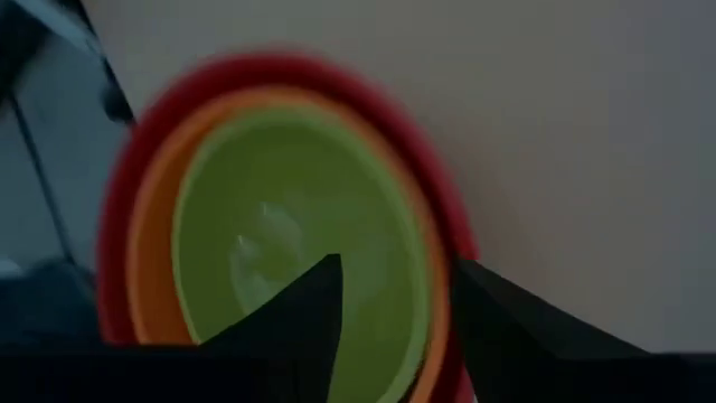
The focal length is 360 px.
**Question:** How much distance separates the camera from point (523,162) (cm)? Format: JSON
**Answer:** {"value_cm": 22.9}

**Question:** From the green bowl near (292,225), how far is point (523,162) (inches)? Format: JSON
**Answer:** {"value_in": 5.9}

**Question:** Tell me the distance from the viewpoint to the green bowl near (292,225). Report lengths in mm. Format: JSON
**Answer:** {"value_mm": 233}

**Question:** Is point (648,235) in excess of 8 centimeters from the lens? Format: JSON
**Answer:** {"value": true}

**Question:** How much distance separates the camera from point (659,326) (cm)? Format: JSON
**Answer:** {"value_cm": 20.1}

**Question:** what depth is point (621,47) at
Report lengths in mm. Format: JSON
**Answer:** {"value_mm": 205}

